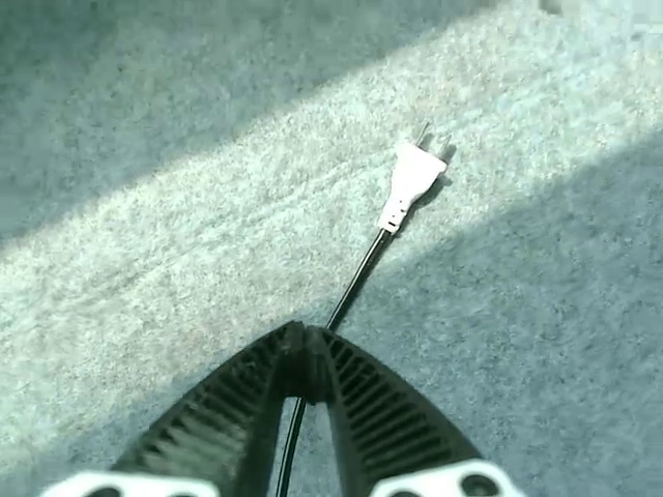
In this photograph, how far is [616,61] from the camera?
24.2 cm

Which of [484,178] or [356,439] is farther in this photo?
[484,178]

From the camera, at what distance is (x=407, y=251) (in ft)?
0.729

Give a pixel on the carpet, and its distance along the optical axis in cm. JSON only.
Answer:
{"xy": [155, 206], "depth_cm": 21.4}

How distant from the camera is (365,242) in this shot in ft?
0.723

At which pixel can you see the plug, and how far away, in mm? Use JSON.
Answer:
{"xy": [414, 178], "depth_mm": 218}

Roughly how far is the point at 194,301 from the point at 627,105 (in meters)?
0.235

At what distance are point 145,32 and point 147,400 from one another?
0.169m

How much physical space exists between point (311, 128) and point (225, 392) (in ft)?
0.501

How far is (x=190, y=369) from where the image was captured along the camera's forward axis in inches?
8.12

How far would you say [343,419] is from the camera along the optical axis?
97mm

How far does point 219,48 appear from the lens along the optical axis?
22.4 centimetres

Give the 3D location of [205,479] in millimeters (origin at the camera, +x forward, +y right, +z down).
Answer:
(79, -23, 39)

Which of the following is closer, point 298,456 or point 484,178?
point 298,456

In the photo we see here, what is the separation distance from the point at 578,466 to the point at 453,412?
0.064 metres

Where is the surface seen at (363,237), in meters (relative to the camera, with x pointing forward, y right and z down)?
(0.221, 0.009, -0.005)

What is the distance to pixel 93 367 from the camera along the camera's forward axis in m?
0.203

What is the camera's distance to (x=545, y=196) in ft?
0.756
